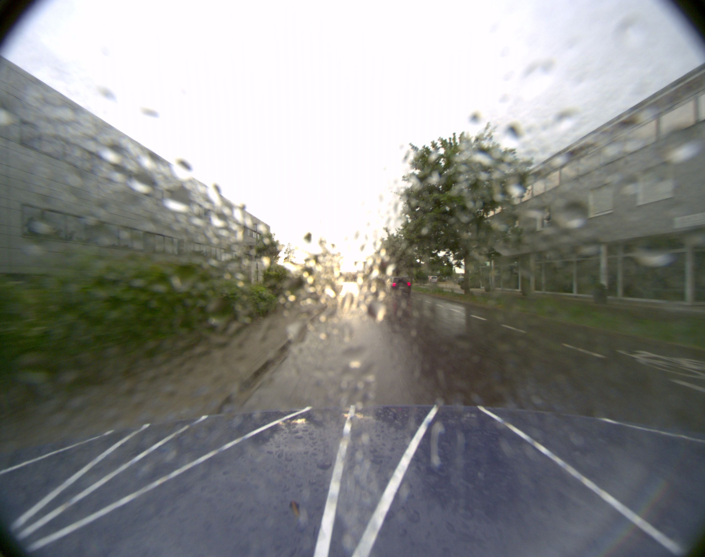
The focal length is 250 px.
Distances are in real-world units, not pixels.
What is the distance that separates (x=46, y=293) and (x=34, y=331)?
0.59 m

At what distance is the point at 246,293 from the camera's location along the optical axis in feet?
26.8

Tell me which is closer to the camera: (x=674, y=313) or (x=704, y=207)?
(x=704, y=207)

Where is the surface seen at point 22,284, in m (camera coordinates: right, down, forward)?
(-3.93, 0.04, 2.94)

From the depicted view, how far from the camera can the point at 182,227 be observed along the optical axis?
22650 millimetres

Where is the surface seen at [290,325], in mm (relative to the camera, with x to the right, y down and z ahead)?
(-2198, 1542, 8602)

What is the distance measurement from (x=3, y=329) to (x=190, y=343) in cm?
305

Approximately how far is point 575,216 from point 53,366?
20368 mm

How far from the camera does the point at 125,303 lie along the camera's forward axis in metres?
3.73

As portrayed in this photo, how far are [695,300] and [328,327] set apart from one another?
18809mm

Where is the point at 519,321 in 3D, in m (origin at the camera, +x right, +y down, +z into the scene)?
(5.89, 1.42, 8.80)

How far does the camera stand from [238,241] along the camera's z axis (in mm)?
33743

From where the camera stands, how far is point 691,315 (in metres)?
9.40

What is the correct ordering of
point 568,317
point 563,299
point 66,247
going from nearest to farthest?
point 568,317
point 66,247
point 563,299

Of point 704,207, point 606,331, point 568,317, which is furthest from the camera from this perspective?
point 704,207

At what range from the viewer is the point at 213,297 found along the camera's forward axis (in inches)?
269

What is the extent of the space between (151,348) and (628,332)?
1099cm

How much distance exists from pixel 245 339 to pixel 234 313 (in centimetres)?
127

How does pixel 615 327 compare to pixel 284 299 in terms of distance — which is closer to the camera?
pixel 615 327

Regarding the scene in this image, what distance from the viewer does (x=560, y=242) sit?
15.2 meters

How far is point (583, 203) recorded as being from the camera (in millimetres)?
13563

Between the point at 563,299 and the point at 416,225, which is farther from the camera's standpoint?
the point at 563,299

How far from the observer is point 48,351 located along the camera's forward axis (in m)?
3.17
